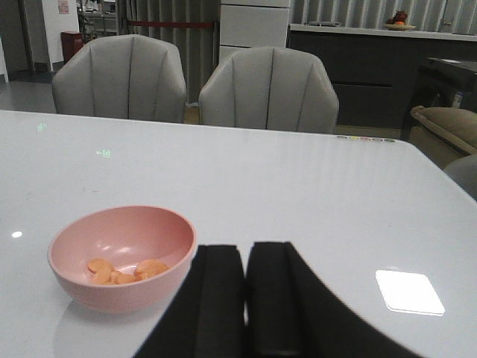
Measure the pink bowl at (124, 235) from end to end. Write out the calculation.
Physical size ≈ 12.3 cm
Endpoints: (56, 278), (195, 238)
Size in pixels = sqrt((195 - 56)^2 + (278 - 238)^2) = 145 px
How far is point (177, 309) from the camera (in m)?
0.083
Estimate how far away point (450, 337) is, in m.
0.338
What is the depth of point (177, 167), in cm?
66.8
